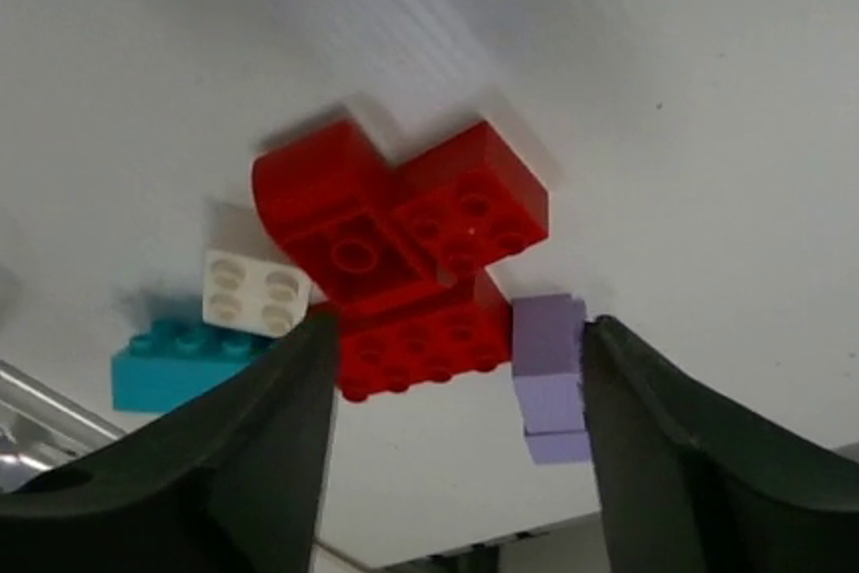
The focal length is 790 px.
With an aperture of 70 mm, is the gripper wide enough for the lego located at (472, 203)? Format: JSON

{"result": true}

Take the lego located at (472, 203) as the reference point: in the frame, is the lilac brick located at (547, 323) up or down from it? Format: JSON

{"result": "down"}

